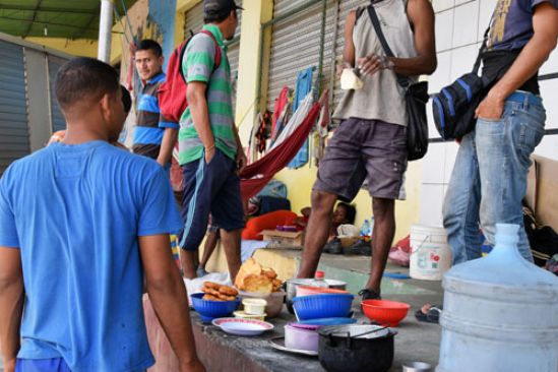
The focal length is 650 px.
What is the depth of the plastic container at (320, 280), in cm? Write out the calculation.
Opposite edges: (320, 270), (320, 288)
Actual span ≈ 8.3 cm
Span in pixels = 288 - 270 = 18 px
Distance from the camera = focal length · actual span / span in pixels = 650 · 8.3 / 18 = 299.7 cm
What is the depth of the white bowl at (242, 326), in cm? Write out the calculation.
Opposite edges: (212, 323), (273, 328)
Actual span ≈ 26.0 cm
Span in pixels = √((273 - 212)² + (328 - 323)²) = 61 px
Distance from the camera = focal length · actual span / span in pixels = 650 · 26.0 / 61 = 277.0 cm
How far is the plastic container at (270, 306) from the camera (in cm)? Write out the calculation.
Opposite edges: (239, 295), (285, 294)
Actual span ≈ 21.9 cm
Span in pixels = √((285 - 239)² + (295 - 294)²) = 46 px
Distance from the camera = focal length · actual span / span in pixels = 650 · 21.9 / 46 = 309.5 cm
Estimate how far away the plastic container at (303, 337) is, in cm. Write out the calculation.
Opposite edges: (284, 337), (318, 337)
Actual span ≈ 12.9 cm
Span in pixels = 318 - 284 = 34 px
Distance from the camera = focal length · actual span / span in pixels = 650 · 12.9 / 34 = 246.6 cm
